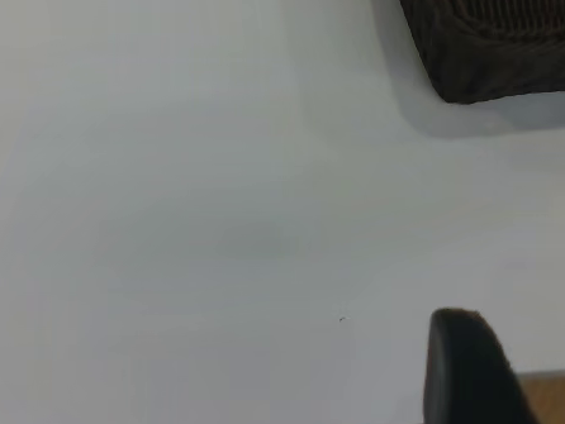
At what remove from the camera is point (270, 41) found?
570 millimetres

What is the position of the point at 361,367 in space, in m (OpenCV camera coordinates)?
(0.048, 0.094, 0.471)

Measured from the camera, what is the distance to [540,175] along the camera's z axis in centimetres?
52.9

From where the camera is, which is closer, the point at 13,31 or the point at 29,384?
the point at 29,384

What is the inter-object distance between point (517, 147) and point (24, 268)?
0.338 meters

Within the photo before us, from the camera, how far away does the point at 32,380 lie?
18.33 inches

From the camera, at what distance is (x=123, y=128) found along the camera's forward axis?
537 mm

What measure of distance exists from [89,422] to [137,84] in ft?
0.769

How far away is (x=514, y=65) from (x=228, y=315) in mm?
234

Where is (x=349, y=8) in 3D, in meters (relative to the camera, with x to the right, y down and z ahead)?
(0.050, -0.155, 0.584)

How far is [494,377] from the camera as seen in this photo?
0.336 ft

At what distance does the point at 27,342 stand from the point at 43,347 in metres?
0.011

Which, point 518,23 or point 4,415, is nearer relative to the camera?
point 4,415

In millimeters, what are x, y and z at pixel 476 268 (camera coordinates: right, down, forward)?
(124, 36, 500)

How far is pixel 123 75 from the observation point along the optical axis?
55.5 cm

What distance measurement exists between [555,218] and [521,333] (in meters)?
0.085

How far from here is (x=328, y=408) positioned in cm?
46.1

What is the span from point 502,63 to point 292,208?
16.1cm

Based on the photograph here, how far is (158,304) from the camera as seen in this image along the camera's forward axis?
487 mm

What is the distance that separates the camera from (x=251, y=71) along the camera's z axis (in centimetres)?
55.9
